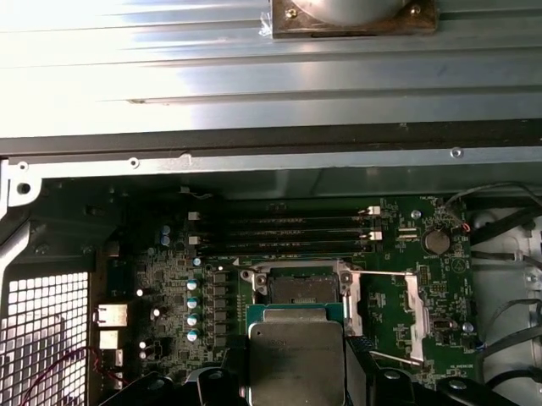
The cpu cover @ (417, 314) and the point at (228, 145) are 17.1 centimeters apart.
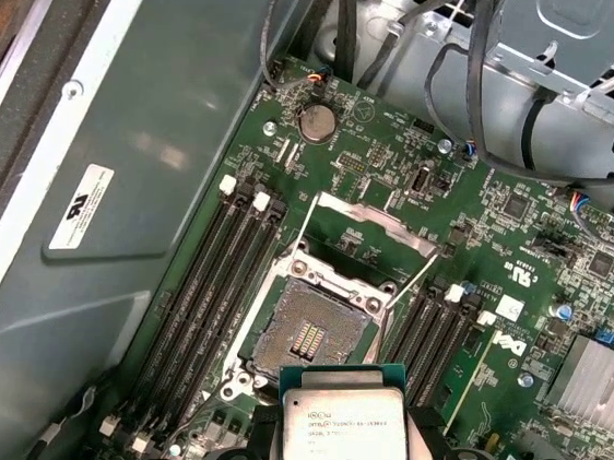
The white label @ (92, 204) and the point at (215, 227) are 10.2 centimeters apart.
